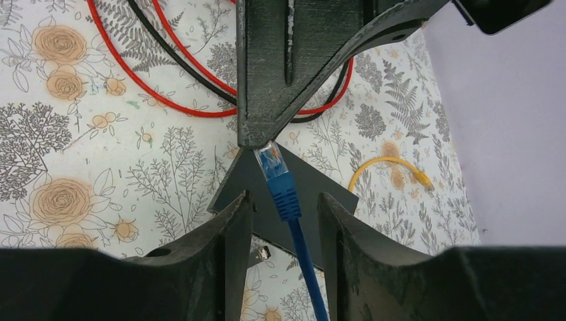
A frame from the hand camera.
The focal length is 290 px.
To grab the floral table cover near (115, 164), do I steer left or right? Answer: left
how far in front of the tool tip is the floral table cover near (115, 164), along the approach
Give it in centimetres. Answer: 8.9
